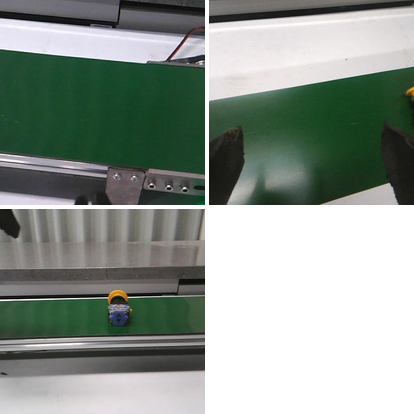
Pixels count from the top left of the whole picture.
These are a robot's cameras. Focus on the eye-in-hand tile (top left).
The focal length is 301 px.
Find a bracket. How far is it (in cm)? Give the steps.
Location: (126, 186)
Opposite edges: (105, 185), (141, 190)
Size in pixels = sqrt((141 - 105)^2 + (190 - 185)^2) = 36 px
True size ≈ 3.4 cm
Depth = focal length * true size / size in pixels = 301 * 3.4 / 36 = 28.4 cm
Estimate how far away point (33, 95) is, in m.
0.319
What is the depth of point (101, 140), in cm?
28.3
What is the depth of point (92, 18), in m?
0.535
